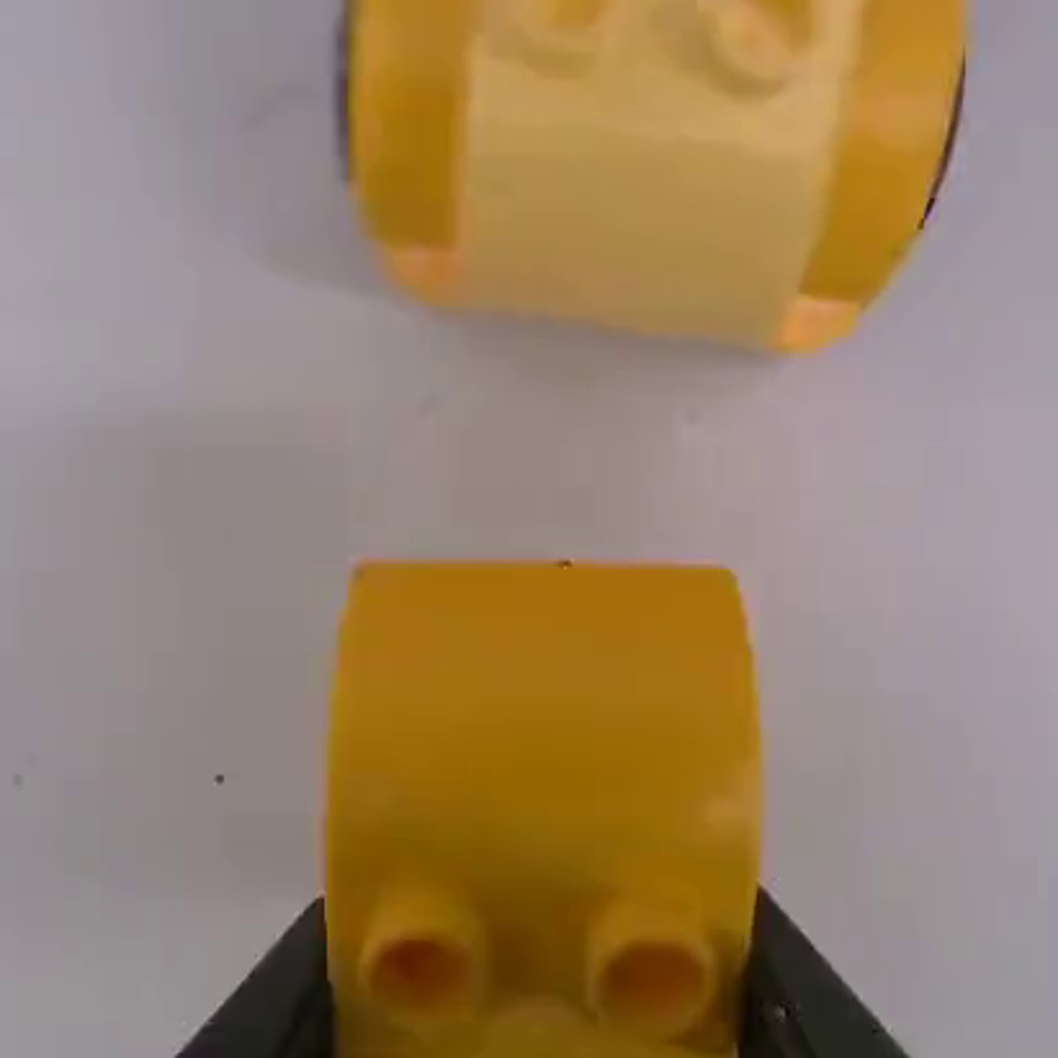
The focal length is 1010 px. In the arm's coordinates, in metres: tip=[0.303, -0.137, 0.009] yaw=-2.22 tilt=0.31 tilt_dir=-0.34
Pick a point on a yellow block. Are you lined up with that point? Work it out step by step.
Yellow block: at (541, 747)
Going straight down, the gripper lands at: (539, 943)
Error right in the picture: about 0.002 m
Error up in the picture: about 0.025 m
Picture right, in the arm's axes = (cos(yaw), sin(yaw)) = (cos(-2.22), sin(-2.22)) = (-0.605, -0.797)
Picture up, in the arm's axes = (-sin(yaw), cos(yaw)) = (0.797, -0.605)
Move = error right * picture right + error up * picture up = 0.002 * (-0.605, -0.797) + 0.025 * (0.797, -0.605) = (0.019, -0.017) m
Goal = tip + move = (0.303, -0.137) + (0.019, -0.017) = (0.322, -0.154) m
Length of the move = sqrt(0.019^2 + (-0.017)^2) = 0.025 m
Lined up (within 0.02 m)? 0.025 >= 0.02, so no
